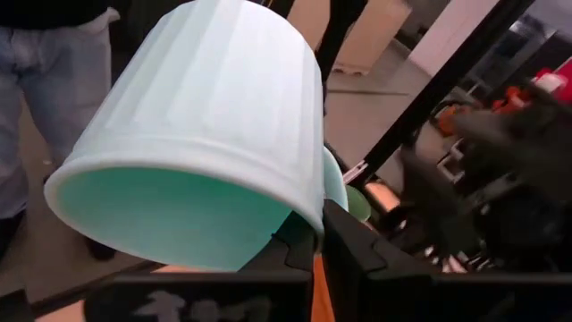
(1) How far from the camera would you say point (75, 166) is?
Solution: ~8.0 cm
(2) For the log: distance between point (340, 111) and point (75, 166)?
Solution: ~329.4 cm
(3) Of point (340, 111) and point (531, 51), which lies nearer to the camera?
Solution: Point (340, 111)
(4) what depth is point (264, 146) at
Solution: ~8.7 cm
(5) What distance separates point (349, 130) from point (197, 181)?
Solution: ~295.0 cm
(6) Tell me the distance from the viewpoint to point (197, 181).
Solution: ~14.3 cm
